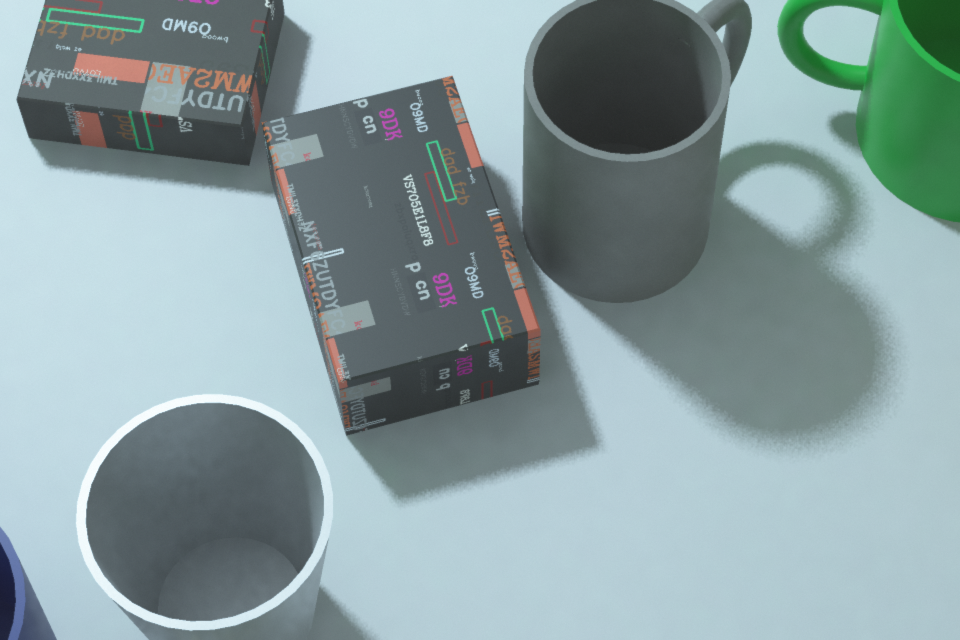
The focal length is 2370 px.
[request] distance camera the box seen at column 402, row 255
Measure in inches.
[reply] Around 34.0 inches.
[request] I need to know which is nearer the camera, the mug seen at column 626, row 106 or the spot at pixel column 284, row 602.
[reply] The spot at pixel column 284, row 602.
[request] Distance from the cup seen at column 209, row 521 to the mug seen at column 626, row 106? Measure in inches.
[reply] Around 8.9 inches.
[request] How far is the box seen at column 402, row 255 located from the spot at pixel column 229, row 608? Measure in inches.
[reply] Around 5.6 inches.
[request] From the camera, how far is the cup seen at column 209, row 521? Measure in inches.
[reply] Around 33.2 inches.
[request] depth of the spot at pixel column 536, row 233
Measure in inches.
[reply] Around 35.2 inches.
